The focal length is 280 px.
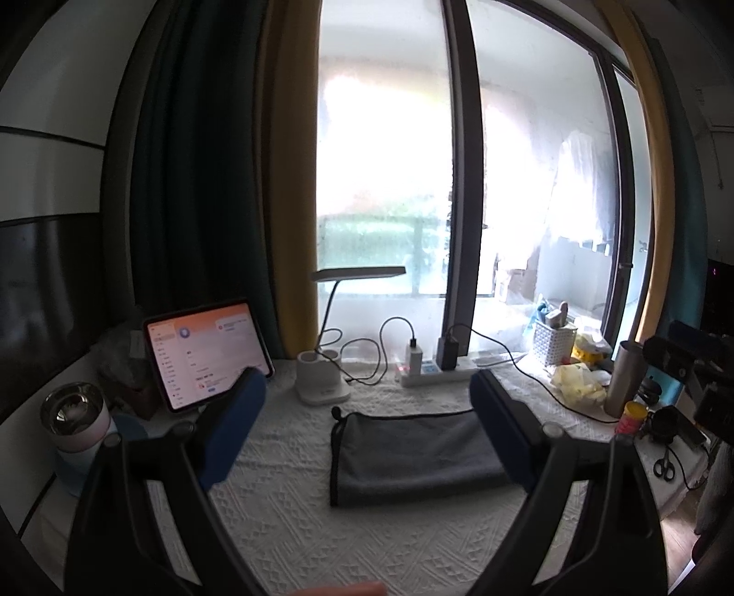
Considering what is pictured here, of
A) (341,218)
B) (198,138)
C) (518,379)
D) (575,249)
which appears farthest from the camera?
(575,249)

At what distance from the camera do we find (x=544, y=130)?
0.671 metres

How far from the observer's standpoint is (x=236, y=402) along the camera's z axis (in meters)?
0.085

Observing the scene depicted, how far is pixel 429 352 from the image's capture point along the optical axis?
2.486 feet

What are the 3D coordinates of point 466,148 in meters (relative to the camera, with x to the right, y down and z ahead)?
(0.277, -0.401, 0.650)

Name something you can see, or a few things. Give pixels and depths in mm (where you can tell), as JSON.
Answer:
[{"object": "towel", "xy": [413, 452], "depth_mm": 378}, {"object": "cup", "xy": [77, 422]}, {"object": "steel tumbler", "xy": [624, 385]}, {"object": "power strip", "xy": [436, 374], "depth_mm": 591}, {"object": "tablet", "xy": [206, 355], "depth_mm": 463}]

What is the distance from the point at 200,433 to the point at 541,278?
3.281ft

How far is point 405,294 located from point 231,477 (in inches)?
24.40

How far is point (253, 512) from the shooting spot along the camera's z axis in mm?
251

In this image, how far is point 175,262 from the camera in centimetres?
52.9

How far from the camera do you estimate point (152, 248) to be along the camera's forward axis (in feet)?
1.601

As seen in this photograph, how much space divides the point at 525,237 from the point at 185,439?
924mm

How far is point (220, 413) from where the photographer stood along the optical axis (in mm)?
77

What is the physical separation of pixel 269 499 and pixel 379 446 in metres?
0.187

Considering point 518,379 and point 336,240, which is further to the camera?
point 336,240

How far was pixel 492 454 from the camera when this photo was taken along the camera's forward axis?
0.353 m

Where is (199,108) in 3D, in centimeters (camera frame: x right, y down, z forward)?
(-34.9, -40.0, 41.9)

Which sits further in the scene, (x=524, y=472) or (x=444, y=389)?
(x=444, y=389)
